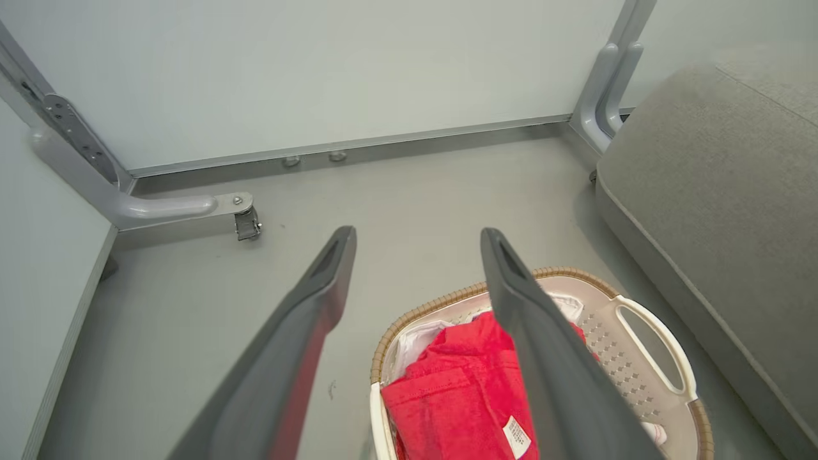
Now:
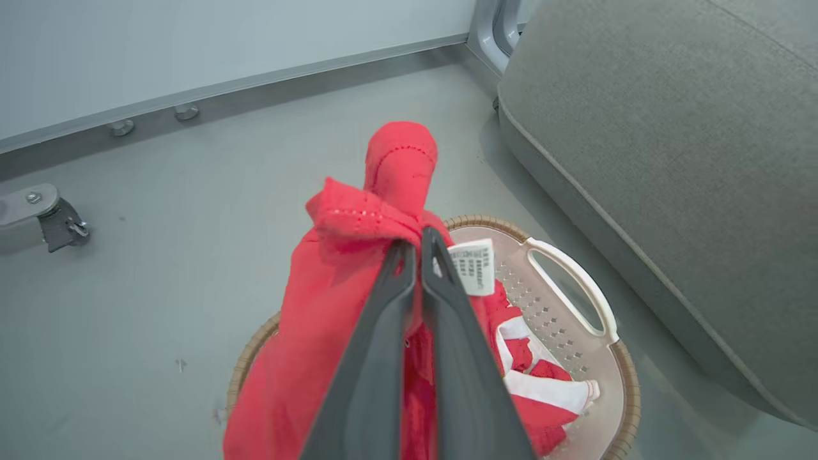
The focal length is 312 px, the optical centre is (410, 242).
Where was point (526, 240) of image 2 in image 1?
[616, 297]
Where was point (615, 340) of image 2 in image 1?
[693, 398]
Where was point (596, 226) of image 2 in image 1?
[685, 299]
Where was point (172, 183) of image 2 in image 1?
[318, 208]
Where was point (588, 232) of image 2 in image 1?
[676, 304]
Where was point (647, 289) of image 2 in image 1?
[734, 368]
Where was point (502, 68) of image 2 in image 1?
[603, 147]
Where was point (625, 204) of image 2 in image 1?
[715, 281]
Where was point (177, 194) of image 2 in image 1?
[320, 216]
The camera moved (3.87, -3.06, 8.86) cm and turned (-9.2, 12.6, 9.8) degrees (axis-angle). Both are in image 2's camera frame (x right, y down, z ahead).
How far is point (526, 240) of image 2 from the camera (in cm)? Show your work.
In image 1: (616, 297)
Lens distortion: small
With the camera's turn undone = (616, 297) rotated by (9.2, -12.6, -9.8) degrees = (529, 217)
Shift in y = 217 - 240 = -23 px
Pixels from centre = 217 - 242 = -25 px
Depth = (focal length * move down - pixels from centre * move ahead) / shift = (312 * (-3.06) - (-25) * 8.86) / (-23) = (-954.72 - (-221.5)) / (-23) = -733.22 / (-23) = 31.9 cm
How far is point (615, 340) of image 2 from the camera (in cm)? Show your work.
In image 1: (693, 398)
Lens distortion: too large to triangulate
Depth ~ 27.8 cm
